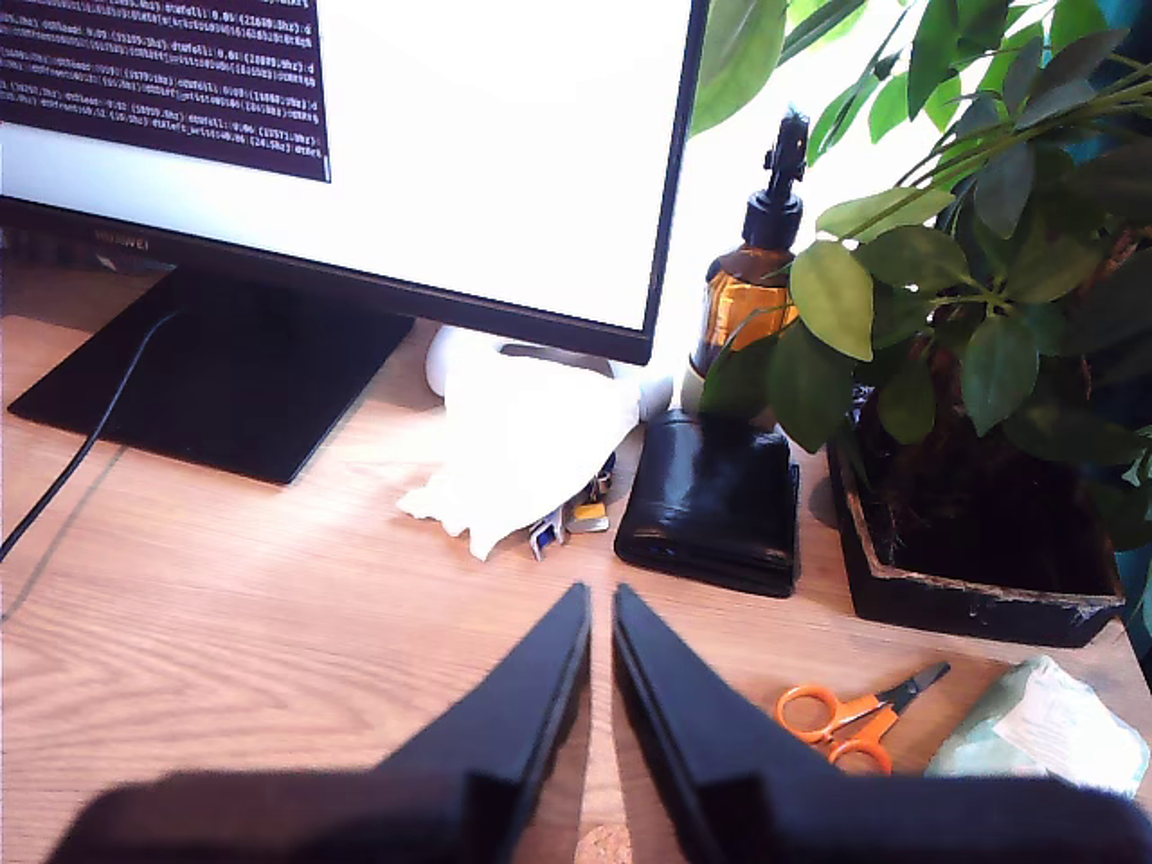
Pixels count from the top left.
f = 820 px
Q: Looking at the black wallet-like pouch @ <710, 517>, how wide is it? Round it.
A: 4 in
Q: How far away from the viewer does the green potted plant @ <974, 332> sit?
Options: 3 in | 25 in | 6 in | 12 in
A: 12 in
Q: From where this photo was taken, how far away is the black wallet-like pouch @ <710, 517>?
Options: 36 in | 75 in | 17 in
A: 17 in
